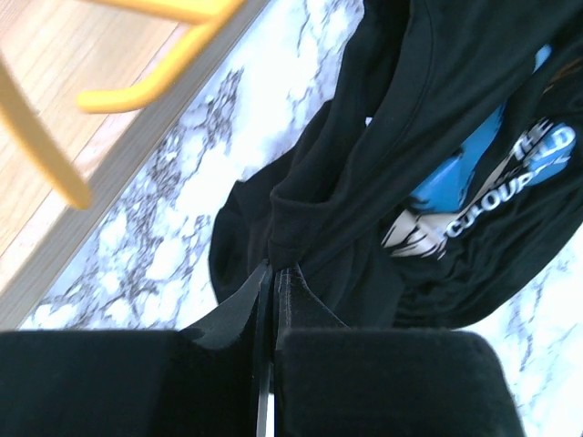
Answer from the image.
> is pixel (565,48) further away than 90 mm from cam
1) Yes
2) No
1)
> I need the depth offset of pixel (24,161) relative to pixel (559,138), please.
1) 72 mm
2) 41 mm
2)
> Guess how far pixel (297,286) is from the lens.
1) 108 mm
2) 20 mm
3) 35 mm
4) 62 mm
1)
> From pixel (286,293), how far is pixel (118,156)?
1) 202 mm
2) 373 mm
1)
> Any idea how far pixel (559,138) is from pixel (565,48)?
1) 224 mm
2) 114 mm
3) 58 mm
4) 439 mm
3)
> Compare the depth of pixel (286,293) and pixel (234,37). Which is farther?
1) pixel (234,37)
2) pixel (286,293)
1)
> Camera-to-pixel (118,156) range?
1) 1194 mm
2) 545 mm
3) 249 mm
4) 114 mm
3)
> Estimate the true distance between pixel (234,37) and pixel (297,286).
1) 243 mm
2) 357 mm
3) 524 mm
1)
